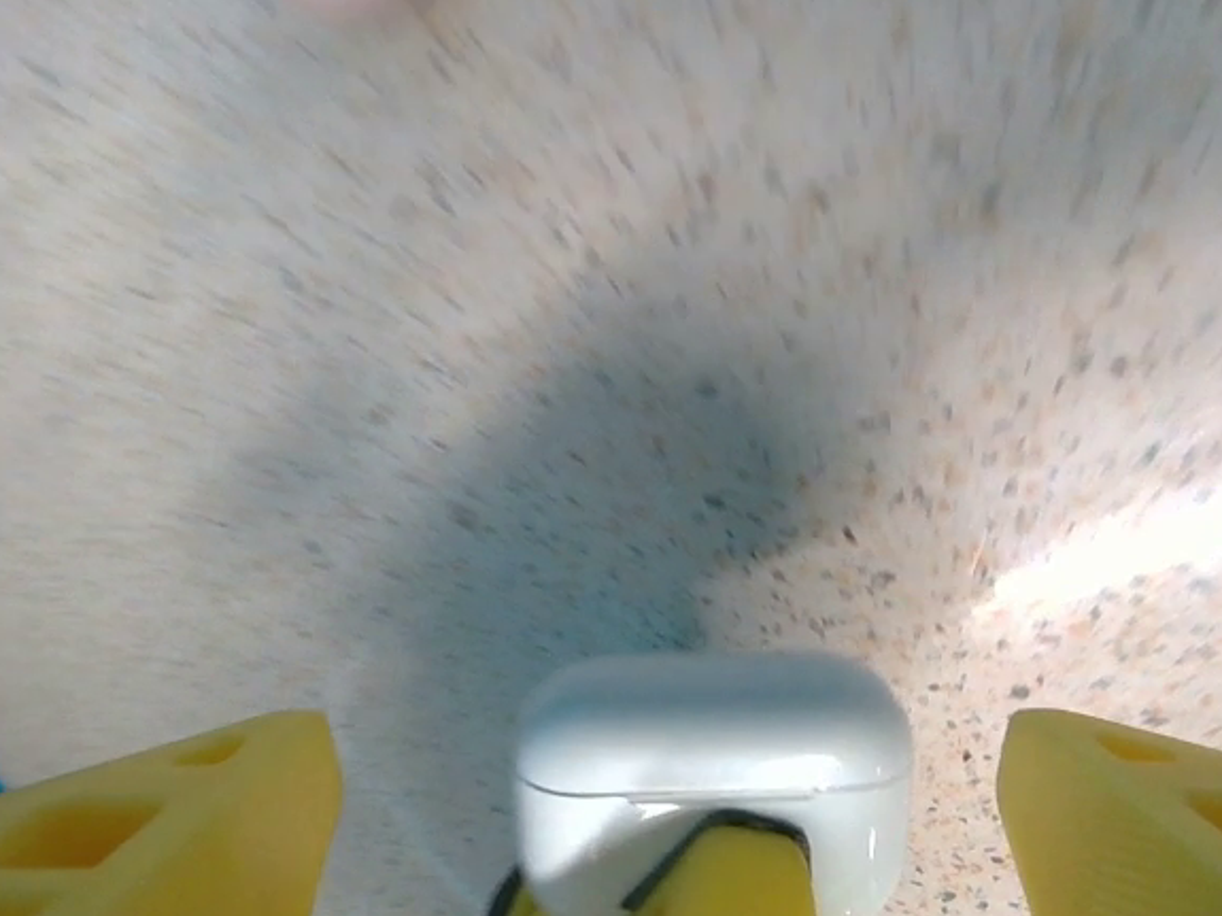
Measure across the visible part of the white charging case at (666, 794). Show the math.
True span: about 5.5 cm
Edges: (517, 799), (908, 788)
Span in pixels = sqrt((908 - 517)^2 + (799 - 788)^2) = 391 px
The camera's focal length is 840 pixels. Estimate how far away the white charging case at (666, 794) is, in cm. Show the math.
Distance from the camera = focal length * true span / span in pixels = 840 * 5.5 / 391 = 11.8 cm
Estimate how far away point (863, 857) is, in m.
0.117
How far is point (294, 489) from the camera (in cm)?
24.2
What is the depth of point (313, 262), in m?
0.199
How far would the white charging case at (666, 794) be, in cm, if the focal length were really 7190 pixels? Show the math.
Distance from the camera = focal length * true span / span in pixels = 7190 * 5.5 / 391 = 101.1 cm
